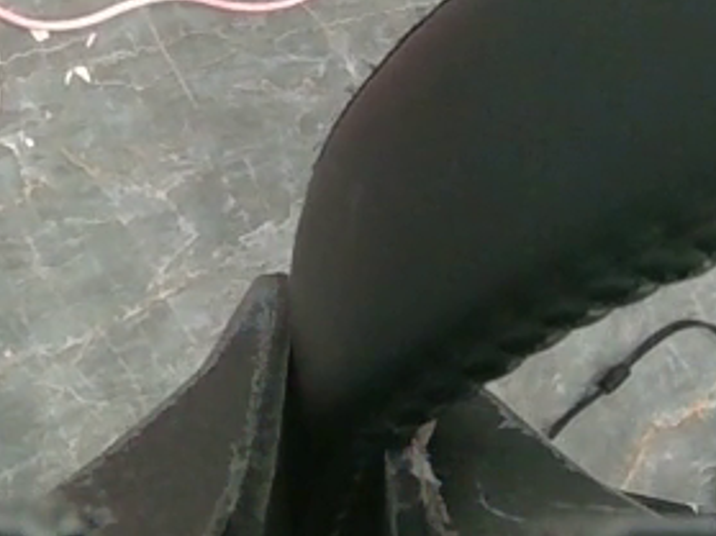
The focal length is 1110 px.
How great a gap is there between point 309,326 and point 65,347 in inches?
15.18

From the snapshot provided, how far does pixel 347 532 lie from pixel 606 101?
1.83 inches

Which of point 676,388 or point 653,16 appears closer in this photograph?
point 653,16

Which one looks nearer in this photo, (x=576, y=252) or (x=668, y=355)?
(x=576, y=252)

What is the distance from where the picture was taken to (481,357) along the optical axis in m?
0.085

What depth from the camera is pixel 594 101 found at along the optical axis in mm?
78

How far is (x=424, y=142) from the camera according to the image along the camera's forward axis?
88mm

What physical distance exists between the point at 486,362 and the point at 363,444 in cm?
1.4

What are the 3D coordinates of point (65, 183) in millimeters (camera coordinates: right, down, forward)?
(-127, -37, 479)

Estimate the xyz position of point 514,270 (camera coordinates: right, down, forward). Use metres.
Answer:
(0.011, 0.000, 0.081)

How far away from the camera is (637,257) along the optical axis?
0.247 feet

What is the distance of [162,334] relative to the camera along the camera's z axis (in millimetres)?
489

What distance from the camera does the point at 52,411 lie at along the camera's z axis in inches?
18.02

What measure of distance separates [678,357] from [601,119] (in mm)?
603

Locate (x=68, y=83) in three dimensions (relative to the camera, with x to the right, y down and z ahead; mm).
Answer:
(-129, -82, 487)

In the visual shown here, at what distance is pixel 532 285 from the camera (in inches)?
3.14

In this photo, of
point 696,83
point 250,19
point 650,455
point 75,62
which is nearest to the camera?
point 696,83

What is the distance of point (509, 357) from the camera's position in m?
0.085

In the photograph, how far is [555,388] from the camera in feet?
1.966

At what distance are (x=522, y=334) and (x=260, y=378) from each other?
2.9cm

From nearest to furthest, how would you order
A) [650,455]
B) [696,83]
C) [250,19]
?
1. [696,83]
2. [250,19]
3. [650,455]
